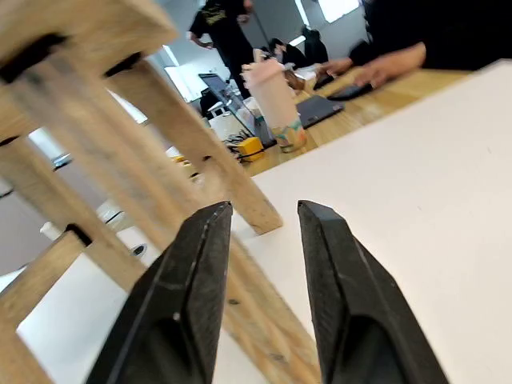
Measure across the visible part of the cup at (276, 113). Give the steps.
True span ≈ 18.5 cm
Endpoints: (259, 63), (290, 151)
Apparent span = sqrt((290 - 259)^2 + (151 - 63)^2) = 93 px
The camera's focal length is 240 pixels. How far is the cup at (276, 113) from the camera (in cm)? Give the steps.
Depth = focal length * true span / apparent span = 240 * 18.5 / 93 = 47.7 cm
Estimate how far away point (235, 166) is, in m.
0.260
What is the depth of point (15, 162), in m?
0.201
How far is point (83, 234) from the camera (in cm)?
23.0
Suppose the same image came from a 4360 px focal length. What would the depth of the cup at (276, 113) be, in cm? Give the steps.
Depth = focal length * true span / apparent span = 4360 * 18.5 / 93 = 867.3 cm
